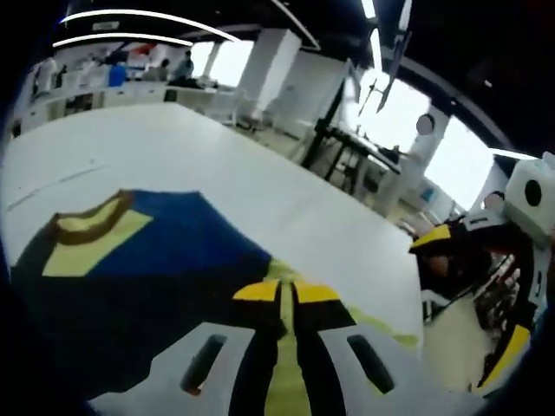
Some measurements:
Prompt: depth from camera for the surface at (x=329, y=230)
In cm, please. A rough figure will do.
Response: Around 30 cm

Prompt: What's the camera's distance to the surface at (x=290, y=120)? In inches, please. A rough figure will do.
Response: Around 160 in

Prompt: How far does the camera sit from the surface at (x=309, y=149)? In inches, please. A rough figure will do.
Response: Around 29 in

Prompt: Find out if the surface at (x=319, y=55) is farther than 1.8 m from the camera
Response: Yes

